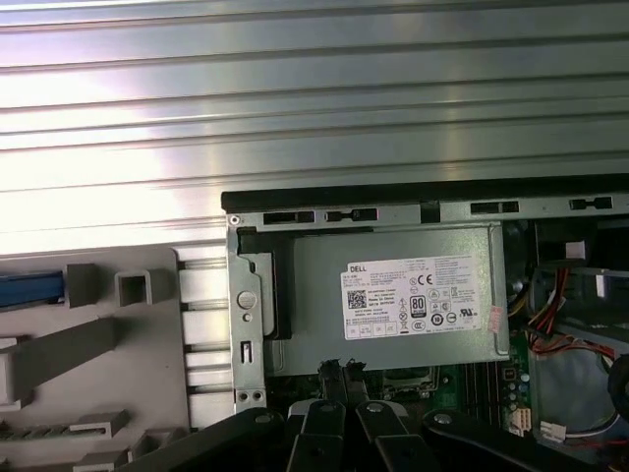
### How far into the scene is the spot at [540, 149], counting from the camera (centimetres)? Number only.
38.2

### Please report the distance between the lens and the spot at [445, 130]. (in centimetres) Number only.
37.9

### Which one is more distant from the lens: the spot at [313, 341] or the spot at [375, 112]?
spot at [375, 112]

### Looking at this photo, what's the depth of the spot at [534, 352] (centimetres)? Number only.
34.9

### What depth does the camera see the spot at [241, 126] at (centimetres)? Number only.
37.4

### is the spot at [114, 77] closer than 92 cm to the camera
Yes.

